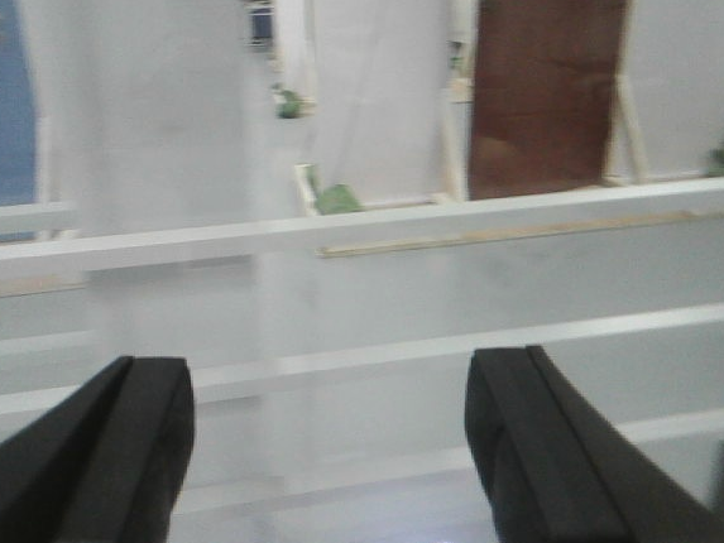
Q: Give the depth of the spot at (655, 515) relative to the camera.
[A] 3.7 cm
[B] 7.5 cm
A: [B]
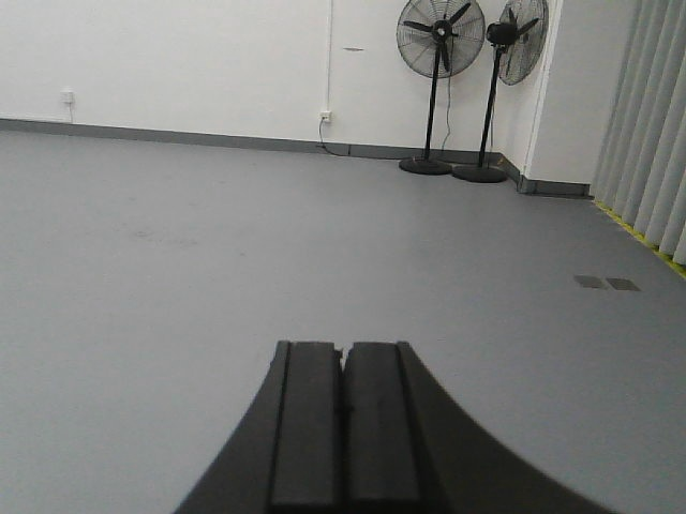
Q: Give the depth of the spot at (182, 270) relative to the camera.
[A] 330.5 cm
[B] 496.2 cm
[C] 146.6 cm
[D] 220.1 cm
A: [D]
